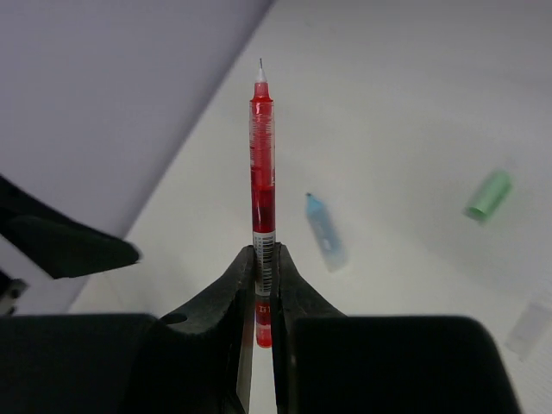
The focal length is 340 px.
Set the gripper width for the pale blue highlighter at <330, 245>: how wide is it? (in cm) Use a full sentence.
In reality, the pale blue highlighter at <330, 245> is 2.4 cm wide.
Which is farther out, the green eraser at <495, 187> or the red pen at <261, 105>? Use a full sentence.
Of the green eraser at <495, 187> and the red pen at <261, 105>, the one sitting further away is the green eraser.
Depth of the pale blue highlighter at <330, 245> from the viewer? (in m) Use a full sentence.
From where the picture was taken, the pale blue highlighter at <330, 245> is about 0.371 m away.
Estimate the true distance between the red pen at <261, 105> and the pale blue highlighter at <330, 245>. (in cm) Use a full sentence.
The straight-line distance between the red pen at <261, 105> and the pale blue highlighter at <330, 245> is 26.9 cm.
